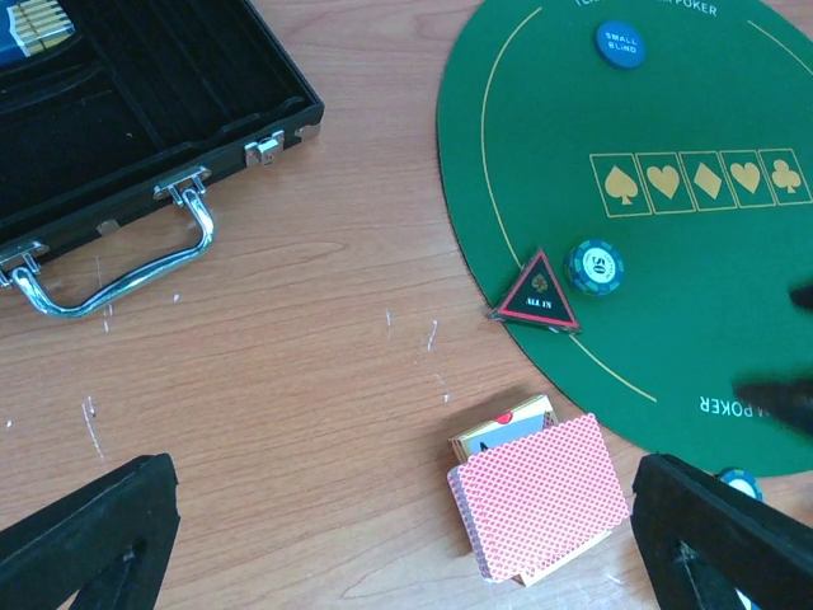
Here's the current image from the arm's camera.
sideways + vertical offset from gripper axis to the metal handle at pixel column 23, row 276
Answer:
It's 200 mm left and 22 mm down in the gripper's frame.
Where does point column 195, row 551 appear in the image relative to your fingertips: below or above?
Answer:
Point column 195, row 551 appears below the fingertips in the image.
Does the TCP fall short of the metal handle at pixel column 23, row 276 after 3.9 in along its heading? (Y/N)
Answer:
Y
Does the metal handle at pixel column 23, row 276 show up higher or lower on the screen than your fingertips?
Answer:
In the photo, the metal handle at pixel column 23, row 276 appears higher than the fingertips.
